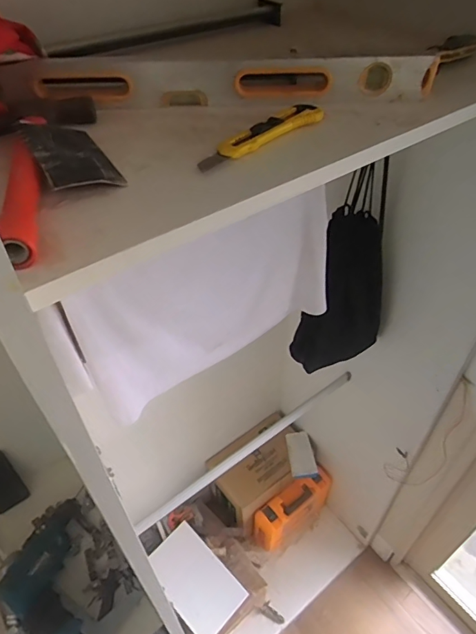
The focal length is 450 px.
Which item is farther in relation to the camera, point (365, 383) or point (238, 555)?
point (238, 555)

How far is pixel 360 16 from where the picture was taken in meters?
0.824

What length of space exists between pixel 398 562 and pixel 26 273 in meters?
1.925

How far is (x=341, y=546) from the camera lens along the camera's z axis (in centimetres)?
185.7

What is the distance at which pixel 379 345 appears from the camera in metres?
1.266

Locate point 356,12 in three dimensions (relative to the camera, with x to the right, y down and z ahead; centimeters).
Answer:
(21.5, -55.5, 82.4)

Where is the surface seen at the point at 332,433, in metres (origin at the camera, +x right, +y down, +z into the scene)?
(0.343, 0.424, 1.653)

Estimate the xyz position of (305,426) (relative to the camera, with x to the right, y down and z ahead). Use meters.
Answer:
(0.264, 0.429, 1.780)

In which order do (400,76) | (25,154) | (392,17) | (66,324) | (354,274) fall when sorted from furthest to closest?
(354,274), (392,17), (66,324), (400,76), (25,154)

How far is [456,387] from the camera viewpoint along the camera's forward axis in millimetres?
1094

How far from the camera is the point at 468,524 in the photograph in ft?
5.175

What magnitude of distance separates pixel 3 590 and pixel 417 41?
4.002ft

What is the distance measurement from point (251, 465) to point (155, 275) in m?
1.225

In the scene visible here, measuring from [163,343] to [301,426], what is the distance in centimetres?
118.1

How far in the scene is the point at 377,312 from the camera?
1110mm

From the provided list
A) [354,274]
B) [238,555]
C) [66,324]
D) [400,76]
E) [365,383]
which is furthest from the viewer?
[238,555]

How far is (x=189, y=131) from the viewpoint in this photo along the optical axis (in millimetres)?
489

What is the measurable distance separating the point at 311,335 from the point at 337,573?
1.227 meters

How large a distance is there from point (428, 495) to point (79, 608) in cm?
118.9

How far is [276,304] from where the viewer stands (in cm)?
87.6

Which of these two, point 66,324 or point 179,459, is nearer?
point 66,324

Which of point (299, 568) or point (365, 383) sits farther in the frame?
point (299, 568)

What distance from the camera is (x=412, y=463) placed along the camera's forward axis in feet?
4.089
